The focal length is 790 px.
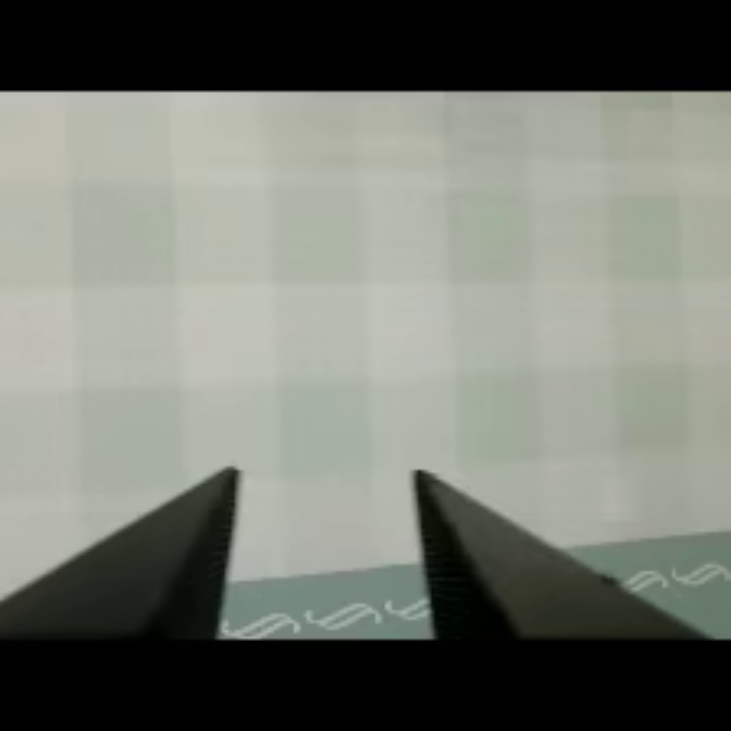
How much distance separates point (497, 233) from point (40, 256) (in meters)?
0.18

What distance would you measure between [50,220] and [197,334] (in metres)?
0.07

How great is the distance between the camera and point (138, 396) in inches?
11.71

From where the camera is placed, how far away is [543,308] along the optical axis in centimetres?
33.9

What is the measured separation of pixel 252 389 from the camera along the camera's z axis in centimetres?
30.8

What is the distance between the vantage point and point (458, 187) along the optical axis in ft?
1.08

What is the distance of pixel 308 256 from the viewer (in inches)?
12.33

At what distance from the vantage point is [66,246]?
0.29m

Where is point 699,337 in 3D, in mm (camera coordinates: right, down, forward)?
(164, -18, 357)

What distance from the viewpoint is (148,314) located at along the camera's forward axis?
29.8cm

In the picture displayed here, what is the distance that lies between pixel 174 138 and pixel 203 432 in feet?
0.37

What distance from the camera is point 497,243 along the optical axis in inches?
13.11

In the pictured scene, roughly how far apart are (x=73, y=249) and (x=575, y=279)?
0.683ft

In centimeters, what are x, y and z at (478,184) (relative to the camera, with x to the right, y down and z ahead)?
(5.8, -8.2, 33.0)

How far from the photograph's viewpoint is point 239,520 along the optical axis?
0.31m

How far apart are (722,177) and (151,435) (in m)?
0.28

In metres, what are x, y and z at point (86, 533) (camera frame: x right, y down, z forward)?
(-0.095, 0.058, 0.293)

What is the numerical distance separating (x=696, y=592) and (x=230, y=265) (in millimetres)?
259
